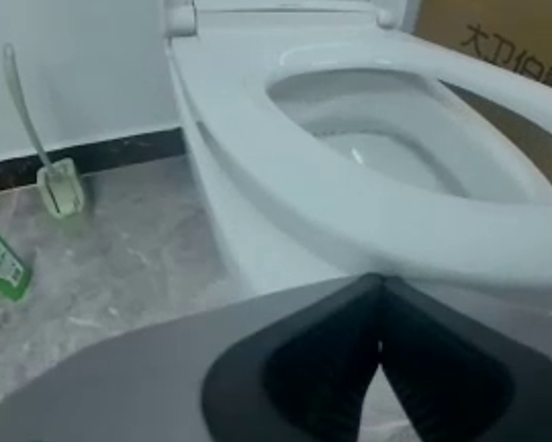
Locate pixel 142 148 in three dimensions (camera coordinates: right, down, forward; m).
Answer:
(-0.364, -0.177, 0.831)

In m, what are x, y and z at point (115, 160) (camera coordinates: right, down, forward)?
(-0.439, -0.141, 0.837)

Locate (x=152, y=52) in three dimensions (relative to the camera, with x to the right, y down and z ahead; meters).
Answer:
(-0.301, -0.357, 0.643)

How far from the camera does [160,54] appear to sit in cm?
65.0

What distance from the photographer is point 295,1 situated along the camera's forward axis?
1.269ft

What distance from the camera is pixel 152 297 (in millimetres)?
651

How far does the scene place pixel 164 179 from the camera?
0.83 metres

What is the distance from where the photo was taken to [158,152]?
0.85m

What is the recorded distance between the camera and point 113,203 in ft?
2.58

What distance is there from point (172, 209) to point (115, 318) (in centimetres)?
27.3

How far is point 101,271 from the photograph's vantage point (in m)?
0.68

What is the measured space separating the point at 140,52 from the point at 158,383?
754 mm

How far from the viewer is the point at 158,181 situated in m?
0.83

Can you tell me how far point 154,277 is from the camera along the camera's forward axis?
67.7 cm
